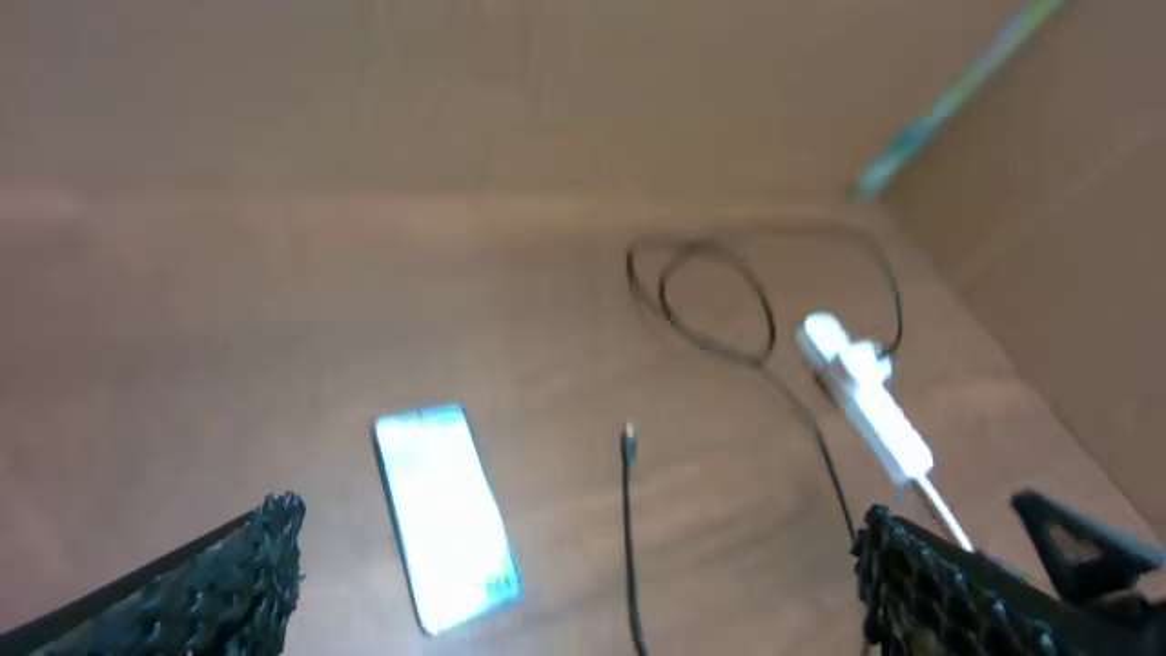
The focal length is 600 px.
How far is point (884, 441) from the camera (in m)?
0.648
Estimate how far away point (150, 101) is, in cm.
46.9
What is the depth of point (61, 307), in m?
0.435
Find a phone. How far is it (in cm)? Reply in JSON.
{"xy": [447, 516], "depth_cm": 44.5}
